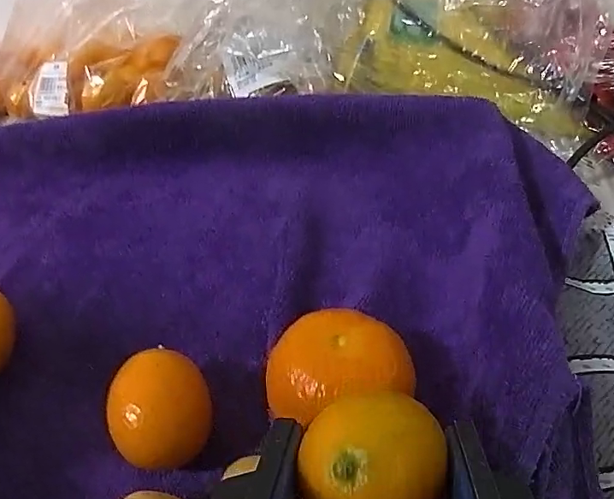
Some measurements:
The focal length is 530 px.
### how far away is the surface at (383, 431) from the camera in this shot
Close to 9.4 cm.

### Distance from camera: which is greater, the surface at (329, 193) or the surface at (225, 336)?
It's the surface at (329, 193).

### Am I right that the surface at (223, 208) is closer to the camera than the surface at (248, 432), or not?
no

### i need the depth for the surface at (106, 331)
I'd estimate 19.1 cm.

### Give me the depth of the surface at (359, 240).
Around 20.6 cm.

